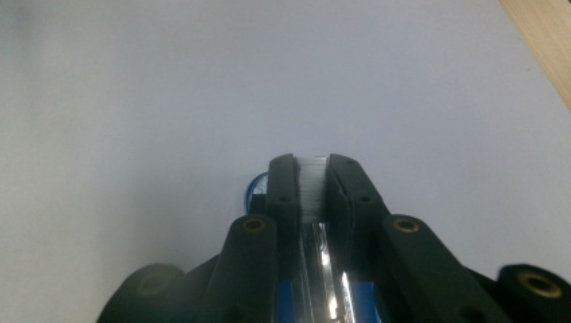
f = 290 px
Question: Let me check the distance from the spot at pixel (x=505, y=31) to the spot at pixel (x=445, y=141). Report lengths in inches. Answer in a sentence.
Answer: A string stretched from the spot at pixel (x=505, y=31) to the spot at pixel (x=445, y=141) would measure 4.6 inches.

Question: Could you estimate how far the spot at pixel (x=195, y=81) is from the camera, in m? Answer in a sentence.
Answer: The depth of the spot at pixel (x=195, y=81) is 0.184 metres.

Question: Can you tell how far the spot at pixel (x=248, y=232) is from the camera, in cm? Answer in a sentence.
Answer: Along the camera's viewing axis, the spot at pixel (x=248, y=232) is 6.8 centimetres out.

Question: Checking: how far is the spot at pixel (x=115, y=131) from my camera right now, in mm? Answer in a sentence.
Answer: Relative to the camera, the spot at pixel (x=115, y=131) sits at a depth of 167 millimetres.

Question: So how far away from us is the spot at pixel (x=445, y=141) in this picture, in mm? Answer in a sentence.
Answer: Relative to the camera, the spot at pixel (x=445, y=141) sits at a depth of 179 millimetres.

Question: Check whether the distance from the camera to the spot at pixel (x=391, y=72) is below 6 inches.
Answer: No.

